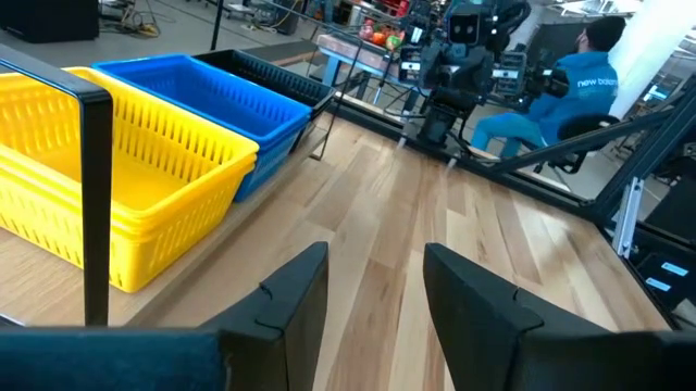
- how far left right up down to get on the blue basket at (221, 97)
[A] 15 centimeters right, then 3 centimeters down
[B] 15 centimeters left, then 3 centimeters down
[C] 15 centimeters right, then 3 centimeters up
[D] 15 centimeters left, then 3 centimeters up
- D
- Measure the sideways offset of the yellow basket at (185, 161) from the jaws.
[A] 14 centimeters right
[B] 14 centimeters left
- B
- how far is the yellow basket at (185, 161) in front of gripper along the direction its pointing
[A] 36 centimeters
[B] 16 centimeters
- B
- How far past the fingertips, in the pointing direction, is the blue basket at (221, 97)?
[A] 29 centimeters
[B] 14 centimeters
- A
